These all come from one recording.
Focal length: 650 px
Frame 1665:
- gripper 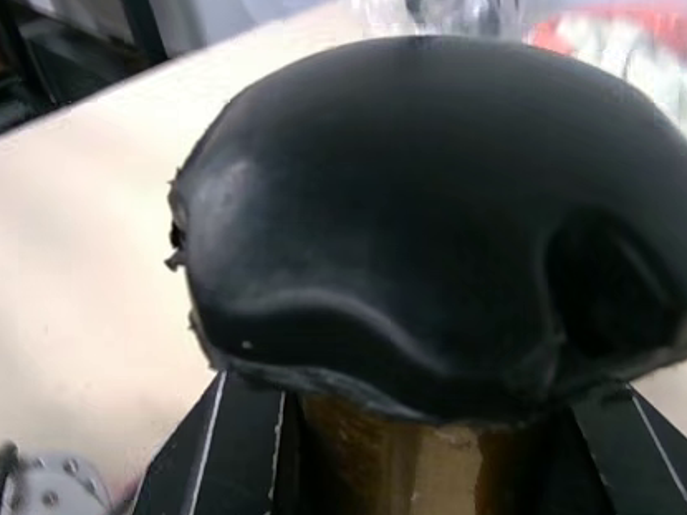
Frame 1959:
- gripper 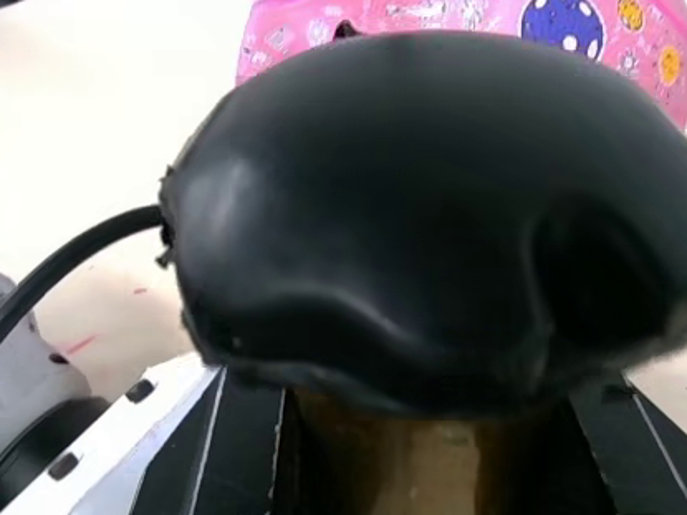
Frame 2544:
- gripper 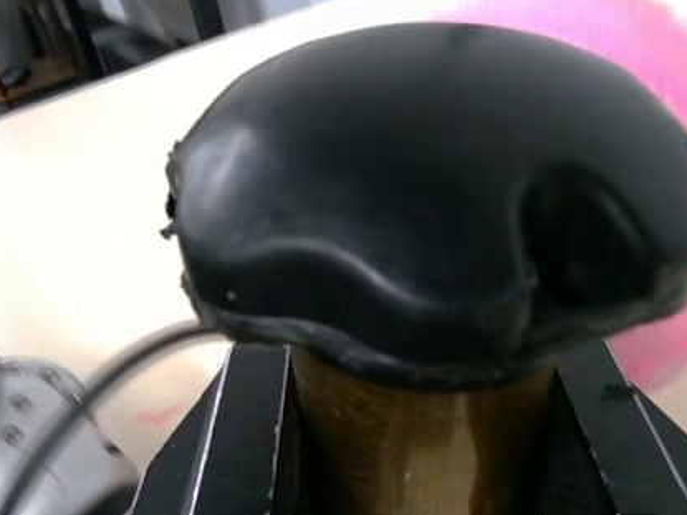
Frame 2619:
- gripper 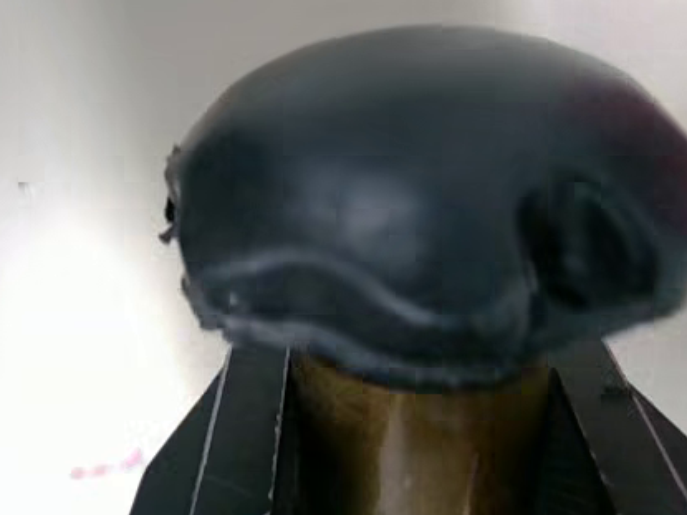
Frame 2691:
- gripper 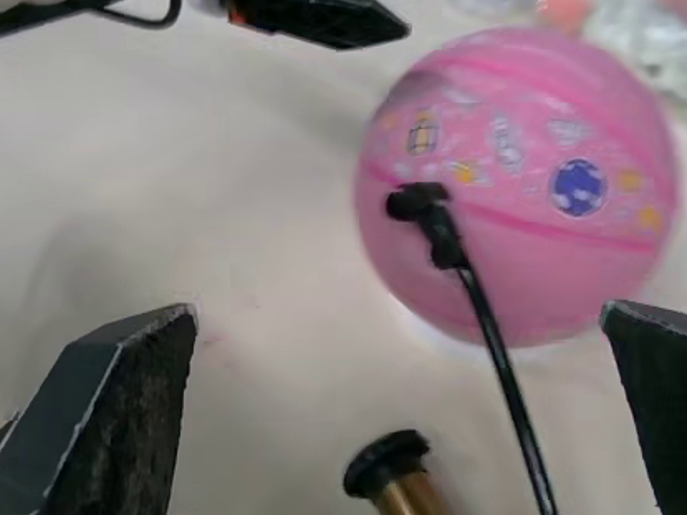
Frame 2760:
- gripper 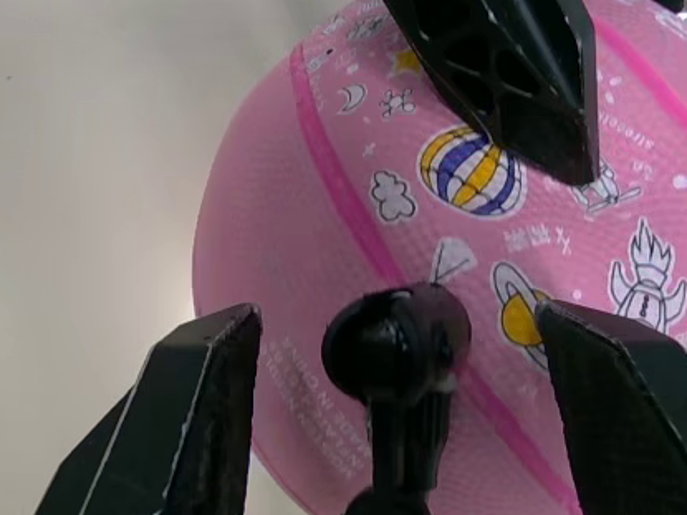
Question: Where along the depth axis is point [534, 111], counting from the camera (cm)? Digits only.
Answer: 10.4

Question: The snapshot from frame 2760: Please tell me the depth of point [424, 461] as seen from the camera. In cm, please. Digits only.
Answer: 9.8

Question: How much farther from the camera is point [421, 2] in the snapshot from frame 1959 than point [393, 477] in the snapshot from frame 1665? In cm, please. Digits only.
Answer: 11.8

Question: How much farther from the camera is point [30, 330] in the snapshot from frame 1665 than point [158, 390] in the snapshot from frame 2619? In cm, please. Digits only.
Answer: 29.8

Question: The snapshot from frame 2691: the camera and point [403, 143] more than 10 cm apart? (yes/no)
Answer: yes

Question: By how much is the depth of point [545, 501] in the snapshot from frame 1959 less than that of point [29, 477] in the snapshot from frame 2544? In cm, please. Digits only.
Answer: 12.2

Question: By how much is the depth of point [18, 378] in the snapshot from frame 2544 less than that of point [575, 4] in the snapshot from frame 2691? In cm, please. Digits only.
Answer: 45.2

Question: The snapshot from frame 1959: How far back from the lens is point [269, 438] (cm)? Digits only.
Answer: 6.3

